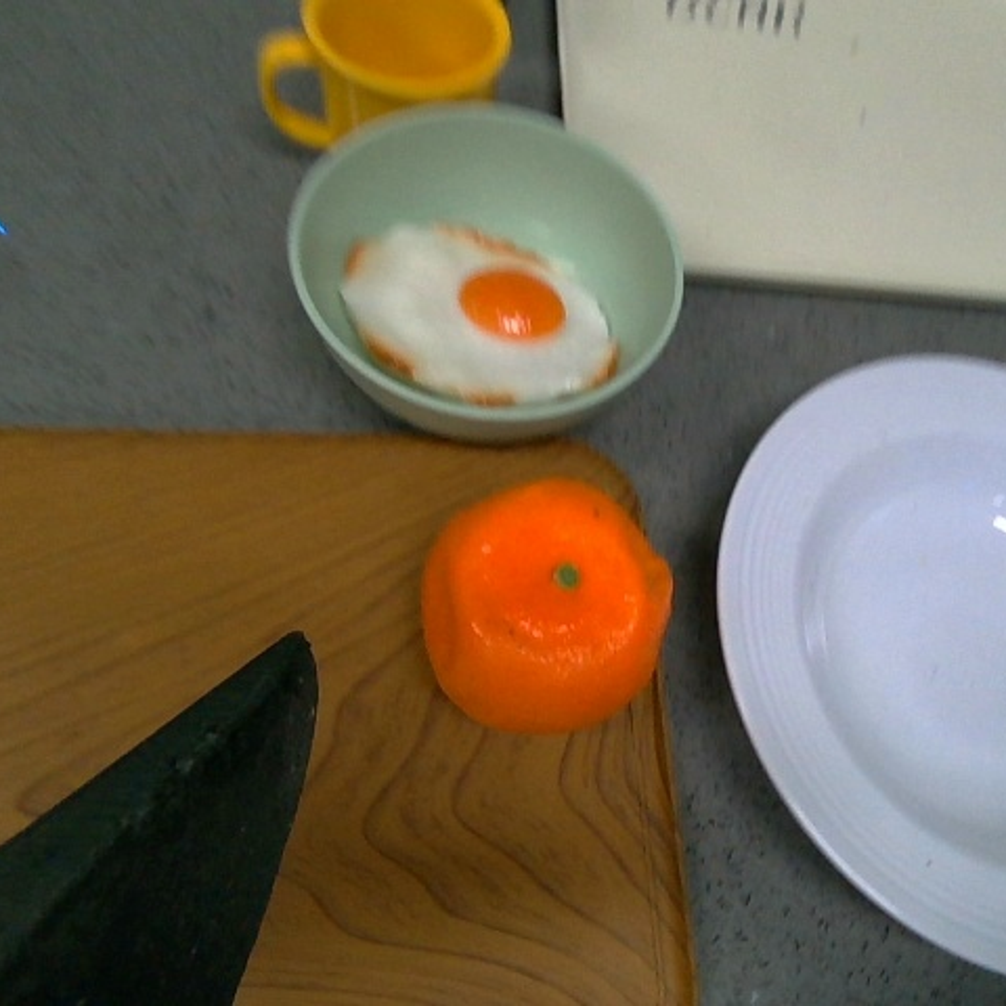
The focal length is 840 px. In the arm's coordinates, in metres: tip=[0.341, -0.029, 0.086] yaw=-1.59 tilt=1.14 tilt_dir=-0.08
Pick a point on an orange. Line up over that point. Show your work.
Orange: pixel (548, 587)
Going straight down, the gripper lands at: (523, 913)
Gap right in the picture ≈ -0.003 m
Gap up in the picture ≈ 0.068 m
Picture right, in the arm's axes = (cos(yaw), sin(yaw)) = (cos(-1.59), sin(-1.59)) = (-0.019, -1.000)
Picture up, in the arm's axes = (-sin(yaw), cos(yaw)) = (1.000, -0.019)
Move = gap right × picture right + gap up × picture up = -0.003 × (-0.019, -1.000) + 0.068 × (1.000, -0.019) = (0.068, 0.002) m
Target = tip + move = (0.341, -0.029) + (0.068, 0.002) = (0.409, -0.027) m
Distance to move = √(0.068² + 0.002²) = 0.068 m
Already lined up (within 0.02 m)? 0.068 ≥ 0.02, so no
